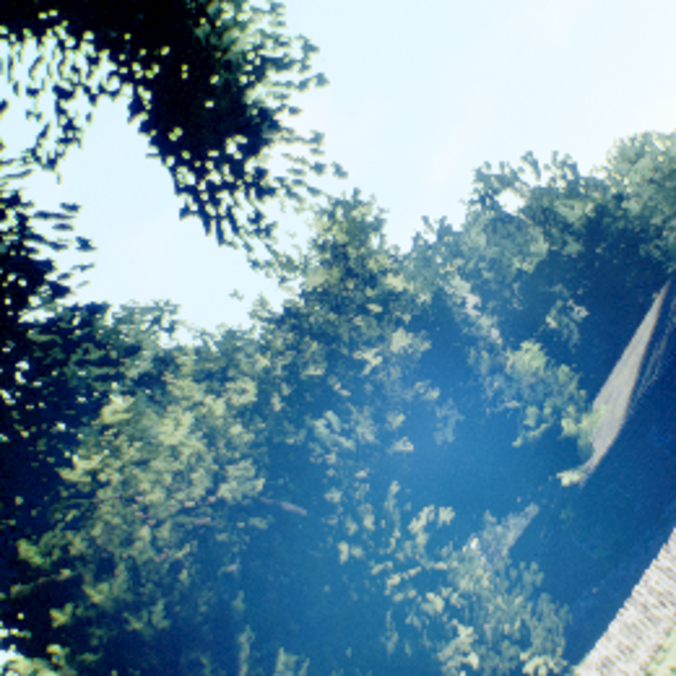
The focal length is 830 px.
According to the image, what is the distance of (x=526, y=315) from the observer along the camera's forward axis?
45.1m

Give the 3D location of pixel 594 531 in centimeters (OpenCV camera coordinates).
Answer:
(1153, 863, 3578)

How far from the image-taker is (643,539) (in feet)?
119

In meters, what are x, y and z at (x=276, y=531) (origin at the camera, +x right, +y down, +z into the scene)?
(-2.50, 8.86, 38.98)

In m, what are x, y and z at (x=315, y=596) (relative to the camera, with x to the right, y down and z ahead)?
(-0.29, 4.70, 15.39)

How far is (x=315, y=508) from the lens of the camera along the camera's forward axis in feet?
130

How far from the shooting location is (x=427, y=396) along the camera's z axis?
3305cm

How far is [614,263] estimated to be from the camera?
46.3m

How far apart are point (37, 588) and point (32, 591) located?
0.20m

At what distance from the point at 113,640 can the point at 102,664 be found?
80cm

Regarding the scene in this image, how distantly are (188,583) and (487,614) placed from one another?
768 inches

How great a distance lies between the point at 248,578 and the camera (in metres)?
39.5

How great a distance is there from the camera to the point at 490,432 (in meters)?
37.0

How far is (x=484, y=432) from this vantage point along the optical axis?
3686 cm

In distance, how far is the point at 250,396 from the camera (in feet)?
112
